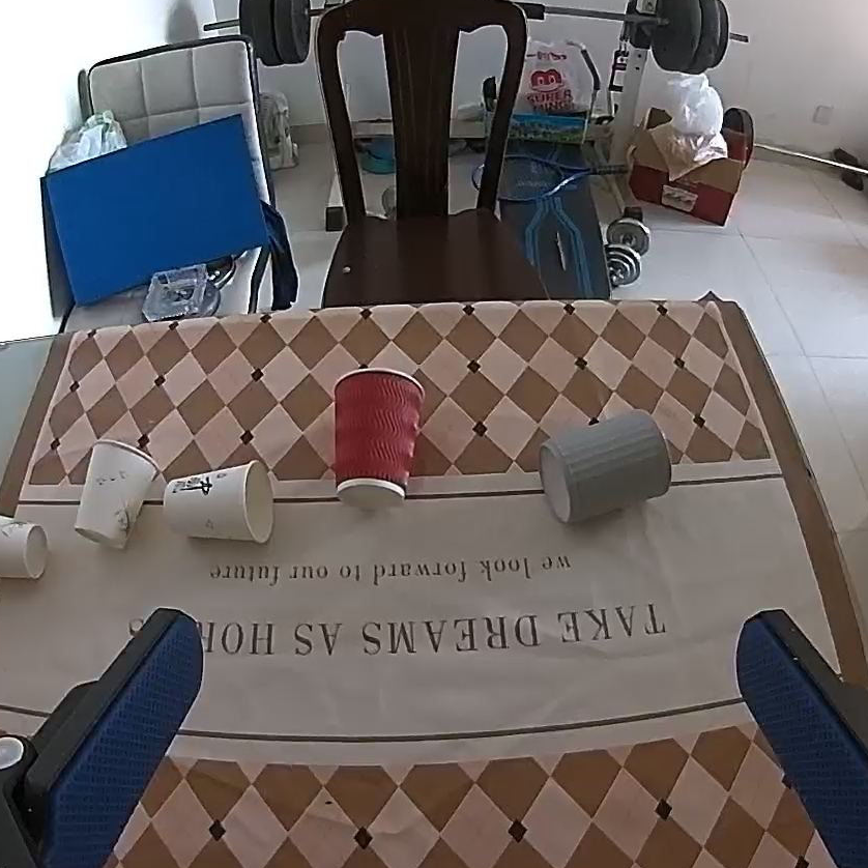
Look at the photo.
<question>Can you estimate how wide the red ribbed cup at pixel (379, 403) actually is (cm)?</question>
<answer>7.4 cm</answer>
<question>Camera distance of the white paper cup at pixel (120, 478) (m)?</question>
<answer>0.543 m</answer>
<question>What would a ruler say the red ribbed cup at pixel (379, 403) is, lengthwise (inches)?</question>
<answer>5.0 in</answer>
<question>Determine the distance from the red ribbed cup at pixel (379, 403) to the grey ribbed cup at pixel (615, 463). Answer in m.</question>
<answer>0.219 m</answer>
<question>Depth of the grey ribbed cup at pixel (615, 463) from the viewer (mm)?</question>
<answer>554 mm</answer>
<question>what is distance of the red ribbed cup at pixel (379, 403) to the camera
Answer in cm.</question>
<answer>58.0 cm</answer>
